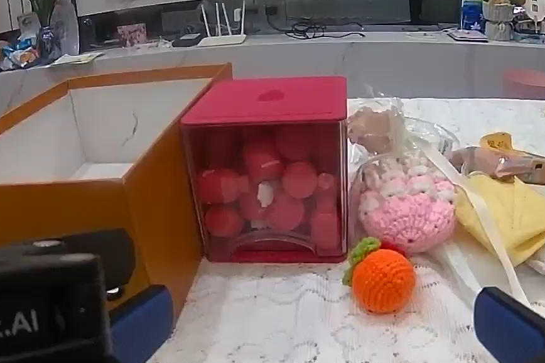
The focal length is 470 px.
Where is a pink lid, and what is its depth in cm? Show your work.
Position in the image: (250, 98)
Endpoints: (196, 103), (346, 98)
Apparent size = √((346 − 196)² + (103 − 98)²) = 150 px
Real size ≈ 11.4 cm
Depth = focal length × real size / apparent size = 470 × 11.4 / 150 = 35.7 cm
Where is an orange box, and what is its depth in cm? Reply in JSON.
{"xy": [90, 155], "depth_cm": 53.1}
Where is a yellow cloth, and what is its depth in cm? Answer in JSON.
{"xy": [526, 218], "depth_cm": 32.6}
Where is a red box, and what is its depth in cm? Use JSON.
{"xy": [264, 144], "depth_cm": 33.0}
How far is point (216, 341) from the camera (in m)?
0.28
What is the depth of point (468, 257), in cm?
32.3
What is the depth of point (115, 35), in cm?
202.9
